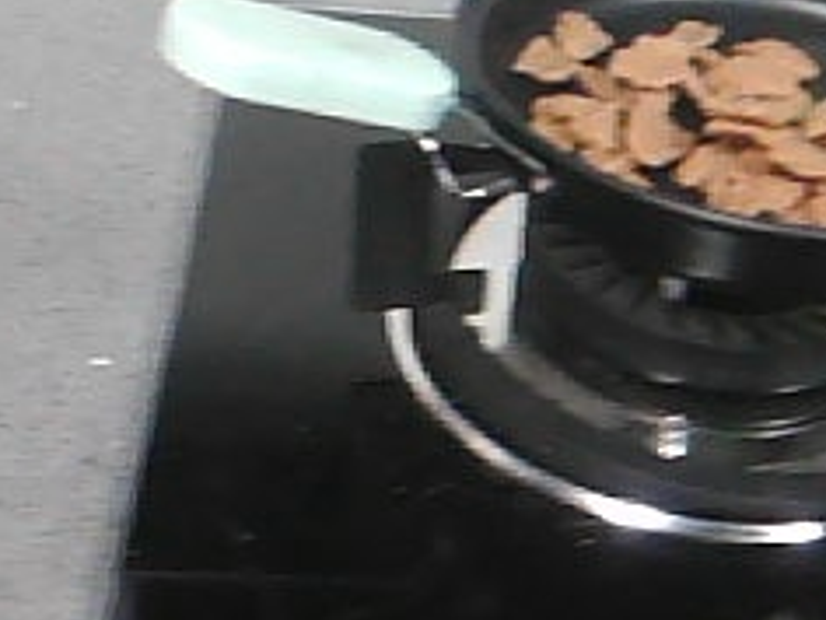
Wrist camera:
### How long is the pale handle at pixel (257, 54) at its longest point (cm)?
6.2 centimeters

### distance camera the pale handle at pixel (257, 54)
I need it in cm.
34.2 centimeters

